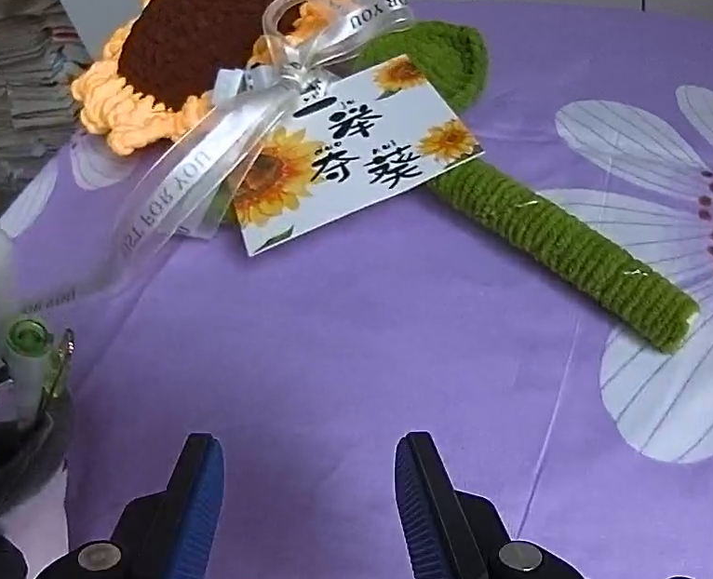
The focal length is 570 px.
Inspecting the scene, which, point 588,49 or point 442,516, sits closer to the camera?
point 442,516

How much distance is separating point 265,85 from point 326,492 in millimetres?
201

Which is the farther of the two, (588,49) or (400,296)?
(588,49)

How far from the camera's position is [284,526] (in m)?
0.180

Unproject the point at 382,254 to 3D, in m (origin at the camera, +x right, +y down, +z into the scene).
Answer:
(0.011, -0.015, 0.247)

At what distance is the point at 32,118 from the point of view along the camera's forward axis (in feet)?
3.628

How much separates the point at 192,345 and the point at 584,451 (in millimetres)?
162

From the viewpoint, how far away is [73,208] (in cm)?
33.4

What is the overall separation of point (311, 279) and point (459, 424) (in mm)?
93

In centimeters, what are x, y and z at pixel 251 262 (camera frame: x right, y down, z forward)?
(-4.8, -1.2, 26.3)

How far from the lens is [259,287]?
0.252m

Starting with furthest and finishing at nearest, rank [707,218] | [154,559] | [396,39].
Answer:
1. [396,39]
2. [707,218]
3. [154,559]

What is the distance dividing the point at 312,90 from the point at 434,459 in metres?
0.223

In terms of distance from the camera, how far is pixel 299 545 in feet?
0.574

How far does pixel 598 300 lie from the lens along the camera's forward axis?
0.201 m

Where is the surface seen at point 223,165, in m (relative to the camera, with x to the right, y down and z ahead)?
(-0.058, -0.055, 0.244)

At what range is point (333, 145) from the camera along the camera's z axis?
0.256 metres

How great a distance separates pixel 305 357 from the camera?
0.223m

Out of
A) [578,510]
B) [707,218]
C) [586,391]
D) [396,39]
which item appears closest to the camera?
[578,510]

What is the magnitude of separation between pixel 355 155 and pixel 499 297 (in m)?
0.089

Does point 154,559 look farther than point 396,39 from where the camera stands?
No

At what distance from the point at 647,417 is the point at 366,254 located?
0.441 feet

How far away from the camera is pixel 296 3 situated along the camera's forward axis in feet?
0.948
